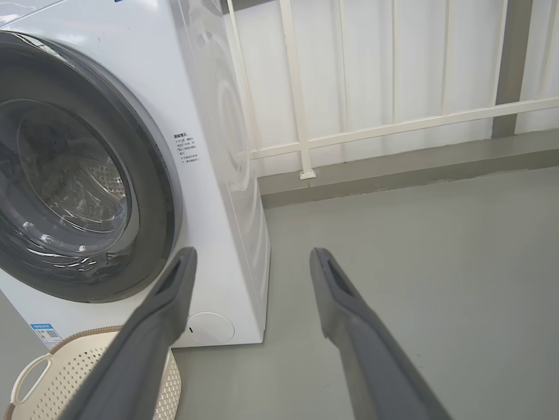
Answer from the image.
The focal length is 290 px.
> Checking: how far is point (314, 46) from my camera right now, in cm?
107.0 centimeters
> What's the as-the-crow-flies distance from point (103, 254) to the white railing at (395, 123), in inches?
44.8 inches
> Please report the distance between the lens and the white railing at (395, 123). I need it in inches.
47.5 inches
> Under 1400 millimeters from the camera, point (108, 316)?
yes
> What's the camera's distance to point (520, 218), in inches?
35.9 inches
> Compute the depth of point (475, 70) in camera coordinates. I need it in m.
1.127 meters
